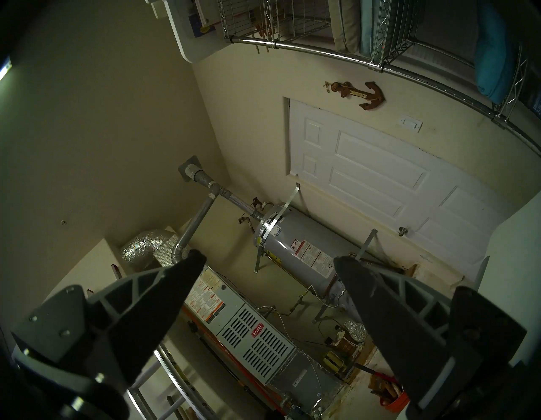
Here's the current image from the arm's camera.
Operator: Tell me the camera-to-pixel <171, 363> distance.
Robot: 1.20 m
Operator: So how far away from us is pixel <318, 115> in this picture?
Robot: 1.40 m
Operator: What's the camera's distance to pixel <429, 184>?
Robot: 1.18 m
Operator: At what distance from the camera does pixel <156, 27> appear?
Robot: 1.43 m
